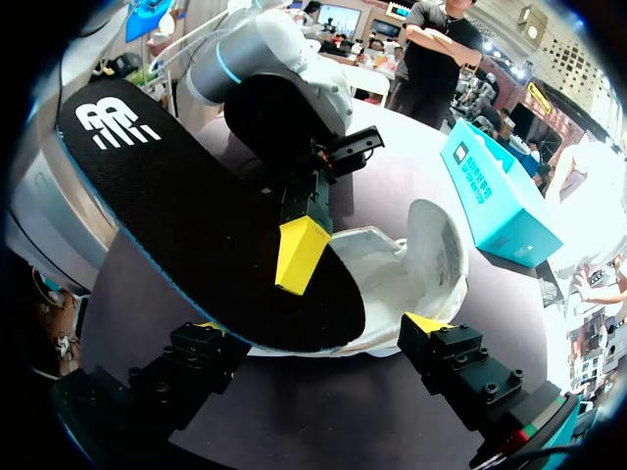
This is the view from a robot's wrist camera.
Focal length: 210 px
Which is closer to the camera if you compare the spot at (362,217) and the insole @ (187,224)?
The insole @ (187,224).

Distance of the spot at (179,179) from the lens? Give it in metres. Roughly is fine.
About 0.07 metres.

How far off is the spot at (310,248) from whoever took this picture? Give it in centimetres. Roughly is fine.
About 11 centimetres.

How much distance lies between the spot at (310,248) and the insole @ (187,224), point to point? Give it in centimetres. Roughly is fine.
About 6 centimetres.

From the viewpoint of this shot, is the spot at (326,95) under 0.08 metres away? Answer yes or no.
No.

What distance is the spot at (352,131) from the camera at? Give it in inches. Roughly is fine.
About 18 inches.

